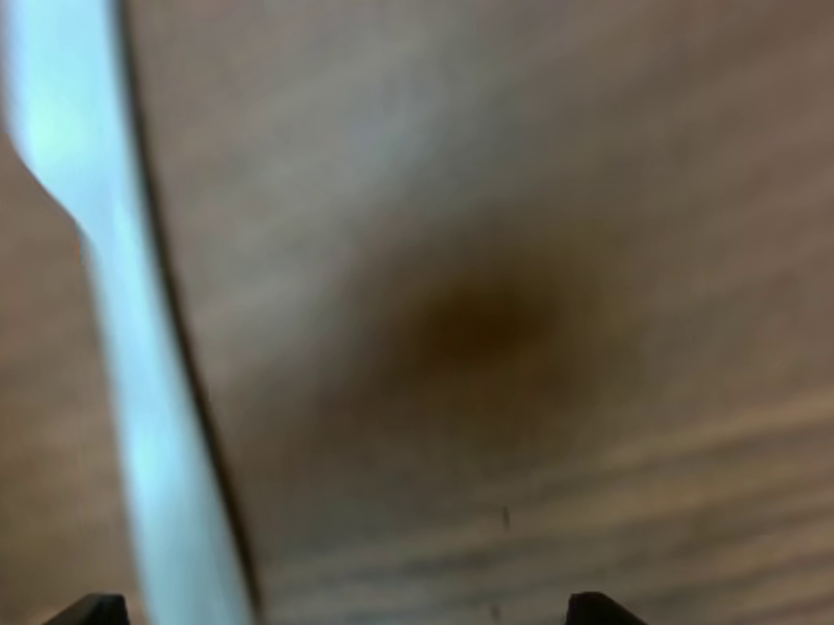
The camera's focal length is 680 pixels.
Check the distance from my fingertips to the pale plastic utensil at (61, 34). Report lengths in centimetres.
Roughly 11.6 cm.

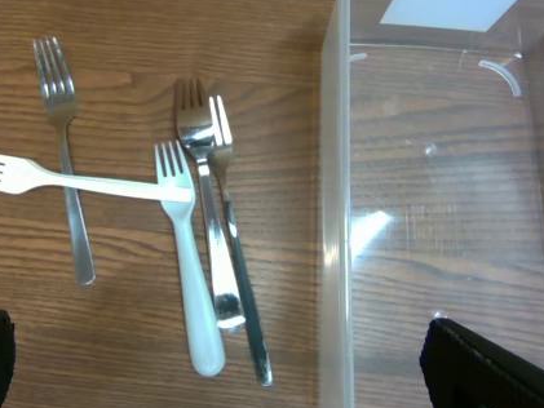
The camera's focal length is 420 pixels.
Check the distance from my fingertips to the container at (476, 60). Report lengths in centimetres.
Roughly 33.9 cm.

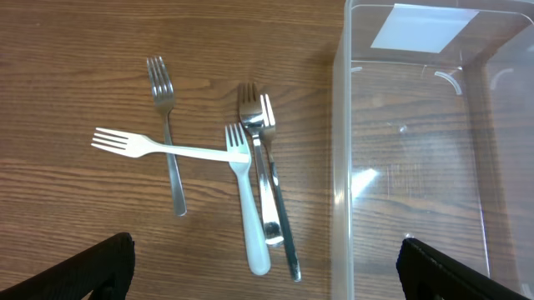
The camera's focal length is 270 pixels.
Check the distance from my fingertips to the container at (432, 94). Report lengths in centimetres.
Roughly 32.1 cm.

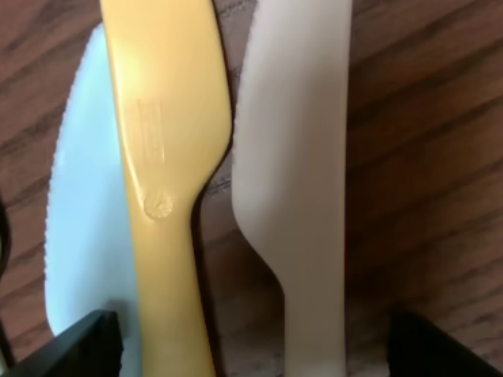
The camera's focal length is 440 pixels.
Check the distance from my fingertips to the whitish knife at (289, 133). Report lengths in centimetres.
Roughly 4.3 cm.

